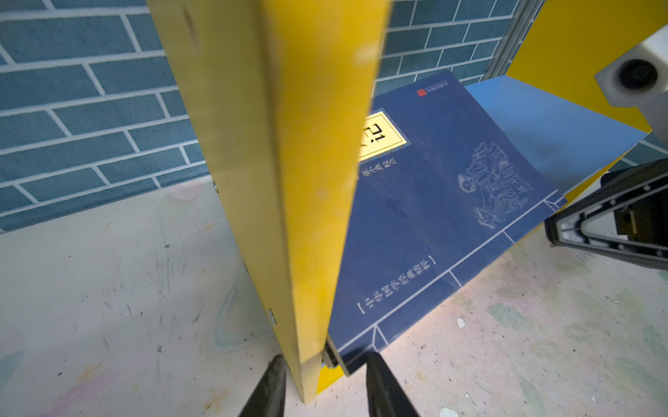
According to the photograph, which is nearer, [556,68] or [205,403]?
[205,403]

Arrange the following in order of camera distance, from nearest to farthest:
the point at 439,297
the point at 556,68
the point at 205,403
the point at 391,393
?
the point at 391,393, the point at 439,297, the point at 205,403, the point at 556,68

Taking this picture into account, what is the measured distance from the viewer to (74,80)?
0.291m

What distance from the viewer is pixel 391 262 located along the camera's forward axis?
0.367 ft

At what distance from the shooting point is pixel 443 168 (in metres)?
0.148

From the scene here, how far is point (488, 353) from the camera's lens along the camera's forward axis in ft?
0.892

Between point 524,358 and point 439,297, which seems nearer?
point 439,297

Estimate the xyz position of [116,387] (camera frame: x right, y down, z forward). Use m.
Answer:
(-0.210, 0.149, 0.235)

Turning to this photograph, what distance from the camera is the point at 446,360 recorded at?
0.870ft

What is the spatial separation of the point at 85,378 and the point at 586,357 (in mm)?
557

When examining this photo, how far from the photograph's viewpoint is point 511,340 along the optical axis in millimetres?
282

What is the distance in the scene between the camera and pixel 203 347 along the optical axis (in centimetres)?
26.0

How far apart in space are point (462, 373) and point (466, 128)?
9.44 inches

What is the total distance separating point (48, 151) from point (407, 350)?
20.95 inches

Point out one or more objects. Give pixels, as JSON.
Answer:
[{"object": "yellow panel", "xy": [282, 181]}]

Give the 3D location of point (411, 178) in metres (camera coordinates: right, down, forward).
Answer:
(0.052, -0.028, 0.141)

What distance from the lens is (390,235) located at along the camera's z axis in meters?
0.120

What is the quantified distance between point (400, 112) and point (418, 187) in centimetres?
6.2
